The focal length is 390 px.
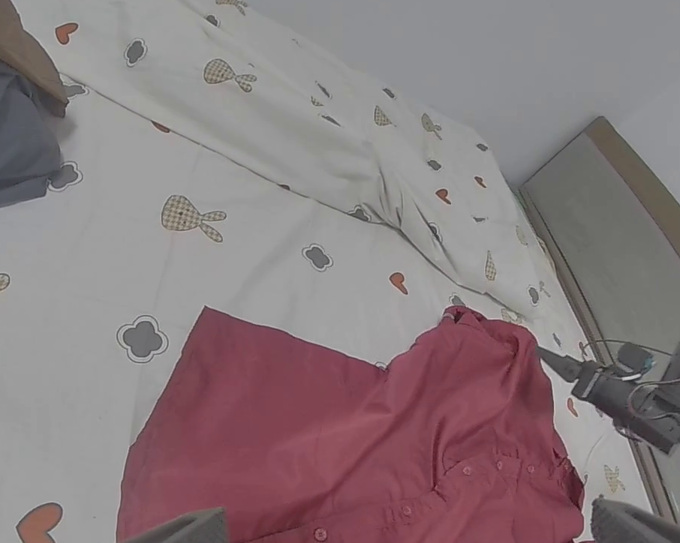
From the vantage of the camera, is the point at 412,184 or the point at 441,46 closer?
the point at 412,184

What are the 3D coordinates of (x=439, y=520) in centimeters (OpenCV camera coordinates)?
(9.7, 25.7, 34.4)

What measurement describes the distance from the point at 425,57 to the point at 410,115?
0.194 meters

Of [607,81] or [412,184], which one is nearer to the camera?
[412,184]

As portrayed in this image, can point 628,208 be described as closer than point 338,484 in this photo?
No

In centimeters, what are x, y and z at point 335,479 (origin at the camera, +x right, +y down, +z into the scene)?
(-0.9, 19.2, 33.2)

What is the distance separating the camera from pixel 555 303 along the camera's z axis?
950 millimetres

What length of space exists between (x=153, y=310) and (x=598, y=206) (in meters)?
1.223

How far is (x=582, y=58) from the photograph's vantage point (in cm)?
99.4

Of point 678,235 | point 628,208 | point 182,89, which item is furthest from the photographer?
point 628,208

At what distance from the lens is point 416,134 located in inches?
36.79

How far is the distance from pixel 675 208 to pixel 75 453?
1.385 metres

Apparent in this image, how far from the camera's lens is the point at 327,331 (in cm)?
48.1

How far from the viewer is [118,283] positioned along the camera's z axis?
14.73 inches

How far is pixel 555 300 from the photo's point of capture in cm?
96.4

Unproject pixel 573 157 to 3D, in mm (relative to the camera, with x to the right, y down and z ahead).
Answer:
(790, -415, 1182)

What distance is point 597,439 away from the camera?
0.662 m

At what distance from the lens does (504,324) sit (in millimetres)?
542

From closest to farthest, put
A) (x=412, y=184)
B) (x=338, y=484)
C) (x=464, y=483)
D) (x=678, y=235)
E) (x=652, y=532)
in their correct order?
(x=652, y=532), (x=338, y=484), (x=464, y=483), (x=412, y=184), (x=678, y=235)

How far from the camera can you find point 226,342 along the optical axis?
15.52 inches

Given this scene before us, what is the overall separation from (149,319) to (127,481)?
6.13 inches

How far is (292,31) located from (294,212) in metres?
0.589

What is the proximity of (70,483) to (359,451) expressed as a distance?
0.265m
